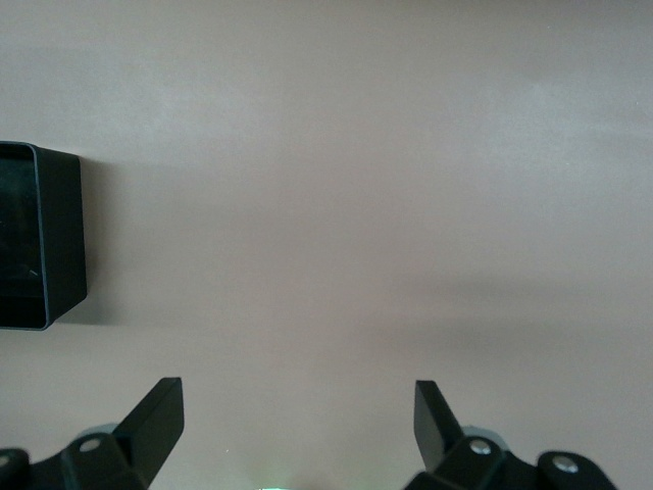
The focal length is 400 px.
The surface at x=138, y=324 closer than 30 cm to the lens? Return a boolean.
False
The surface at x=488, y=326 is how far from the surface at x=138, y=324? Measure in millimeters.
The distance is about 550 mm.
